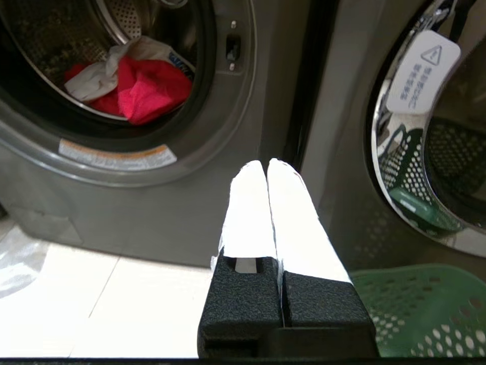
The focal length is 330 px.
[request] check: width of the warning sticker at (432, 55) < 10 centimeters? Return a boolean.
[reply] True
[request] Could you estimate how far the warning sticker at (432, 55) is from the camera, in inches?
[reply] ~14.2 inches
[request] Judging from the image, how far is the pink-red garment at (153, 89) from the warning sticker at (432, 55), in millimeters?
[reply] ~459 millimeters
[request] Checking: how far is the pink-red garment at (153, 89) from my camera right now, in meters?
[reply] ~0.620 meters
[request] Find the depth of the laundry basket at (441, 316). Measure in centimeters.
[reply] ~59.6 centimeters
